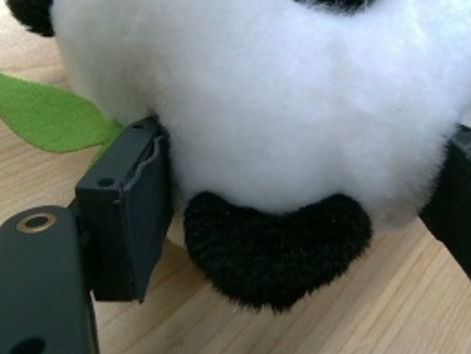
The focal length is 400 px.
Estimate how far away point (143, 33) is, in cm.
10.1
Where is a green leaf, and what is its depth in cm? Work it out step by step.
Position in the image: (39, 114)
Edge pixels: (34, 145), (53, 87)
Apparent size = √((53 - 34)² + (145 - 87)²) = 61 px
Real size ≈ 2.1 cm
Depth = focal length · real size / apparent size = 400 · 2.1 / 61 = 13.8 cm
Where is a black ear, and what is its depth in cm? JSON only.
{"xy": [275, 252], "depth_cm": 9.4}
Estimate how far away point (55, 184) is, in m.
0.14
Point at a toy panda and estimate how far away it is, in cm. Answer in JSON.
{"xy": [279, 83], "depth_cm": 8.9}
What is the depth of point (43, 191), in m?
0.13
